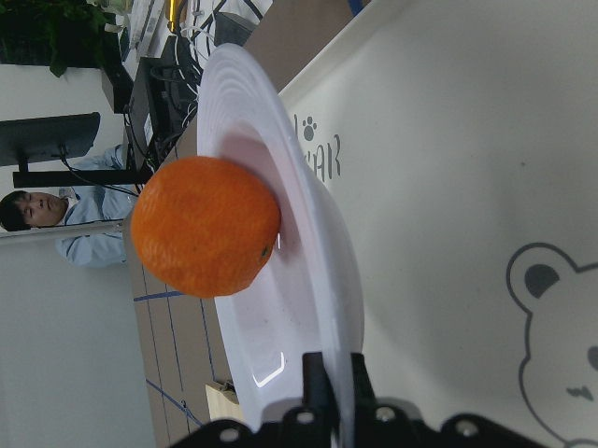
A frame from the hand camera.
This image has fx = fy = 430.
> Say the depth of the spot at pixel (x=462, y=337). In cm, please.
I'd estimate 23.6 cm.
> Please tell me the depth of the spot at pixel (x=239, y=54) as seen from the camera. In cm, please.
Maybe 17.6 cm.
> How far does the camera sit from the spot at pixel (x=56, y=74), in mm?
Close to 2269 mm.
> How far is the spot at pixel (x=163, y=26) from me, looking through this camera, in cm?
88.0 cm.
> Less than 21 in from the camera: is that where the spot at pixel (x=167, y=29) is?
Nope
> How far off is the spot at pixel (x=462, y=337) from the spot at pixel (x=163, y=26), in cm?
Straight line: 87.6 cm.
